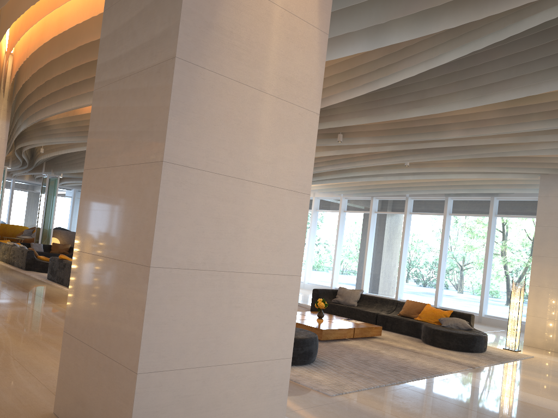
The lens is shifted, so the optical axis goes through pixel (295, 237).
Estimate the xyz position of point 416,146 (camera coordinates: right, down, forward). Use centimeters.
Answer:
(217, -163, 873)

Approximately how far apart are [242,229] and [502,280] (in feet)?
38.1

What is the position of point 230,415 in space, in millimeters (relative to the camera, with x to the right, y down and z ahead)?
(-443, 1216, 3296)

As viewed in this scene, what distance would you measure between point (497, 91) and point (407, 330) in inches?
201

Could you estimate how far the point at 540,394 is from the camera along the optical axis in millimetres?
5978

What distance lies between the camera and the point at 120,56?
11.3 ft

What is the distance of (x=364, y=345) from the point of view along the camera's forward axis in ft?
25.9

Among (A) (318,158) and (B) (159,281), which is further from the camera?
(A) (318,158)

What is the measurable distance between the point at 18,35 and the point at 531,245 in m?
12.1

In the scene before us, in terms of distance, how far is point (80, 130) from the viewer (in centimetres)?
1148

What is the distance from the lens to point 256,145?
3313 millimetres

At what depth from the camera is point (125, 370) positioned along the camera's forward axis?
2.92m

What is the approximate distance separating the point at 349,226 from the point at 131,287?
14.6m

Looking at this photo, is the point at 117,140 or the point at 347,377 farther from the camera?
the point at 347,377

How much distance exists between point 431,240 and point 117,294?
12.9 meters

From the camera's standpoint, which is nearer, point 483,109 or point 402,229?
point 483,109

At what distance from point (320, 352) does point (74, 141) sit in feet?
29.3

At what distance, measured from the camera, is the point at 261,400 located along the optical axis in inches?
137

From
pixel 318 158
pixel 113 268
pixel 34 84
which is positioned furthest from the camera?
pixel 318 158

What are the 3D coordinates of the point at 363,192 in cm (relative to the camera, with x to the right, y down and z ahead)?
(230, -150, 1646)

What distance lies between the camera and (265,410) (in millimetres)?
3515

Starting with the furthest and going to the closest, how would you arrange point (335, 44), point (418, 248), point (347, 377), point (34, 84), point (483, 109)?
point (418, 248)
point (34, 84)
point (483, 109)
point (347, 377)
point (335, 44)

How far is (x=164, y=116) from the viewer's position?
2.88m
